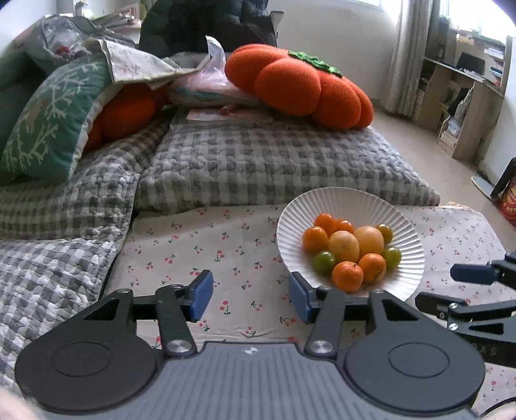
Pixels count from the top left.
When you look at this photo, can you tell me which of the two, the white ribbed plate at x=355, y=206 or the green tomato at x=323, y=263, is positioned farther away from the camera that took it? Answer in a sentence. Comparing how far the white ribbed plate at x=355, y=206 and the green tomato at x=323, y=263 are from the camera, the farther is the white ribbed plate.
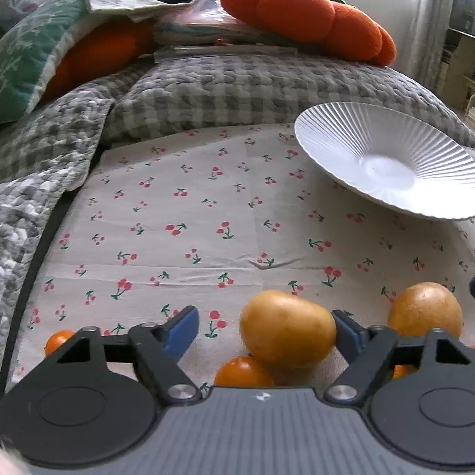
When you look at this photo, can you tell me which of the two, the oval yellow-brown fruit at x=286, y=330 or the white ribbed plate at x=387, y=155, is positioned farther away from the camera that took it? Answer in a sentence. Comparing how far the oval yellow-brown fruit at x=286, y=330 and the white ribbed plate at x=387, y=155 are from the camera, the farther is the white ribbed plate.
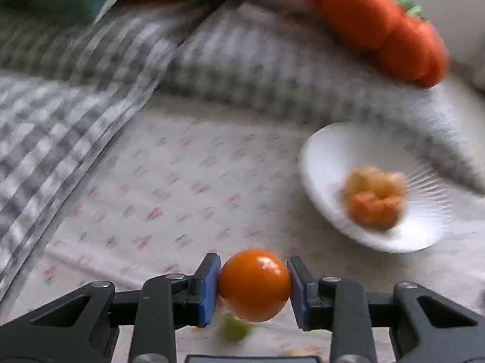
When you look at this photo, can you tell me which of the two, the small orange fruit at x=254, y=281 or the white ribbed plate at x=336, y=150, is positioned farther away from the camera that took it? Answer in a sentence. Comparing how far the small orange fruit at x=254, y=281 and the white ribbed plate at x=336, y=150 are from the camera, the farther is the white ribbed plate.
